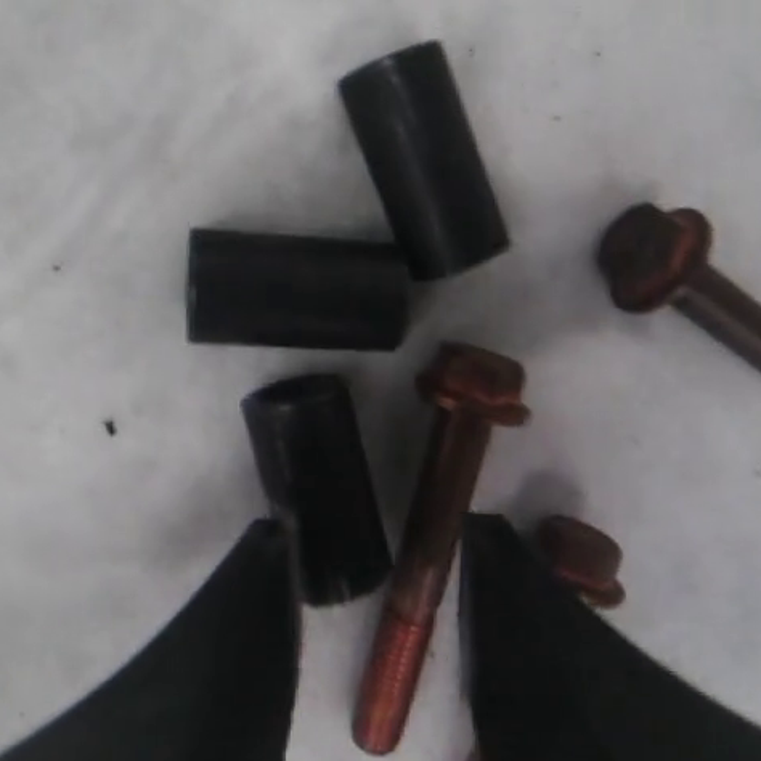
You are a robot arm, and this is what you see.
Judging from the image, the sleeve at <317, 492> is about 3.8 centimeters long.
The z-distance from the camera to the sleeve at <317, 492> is 12.6 centimeters.
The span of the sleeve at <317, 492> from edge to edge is 1.7 centimeters.
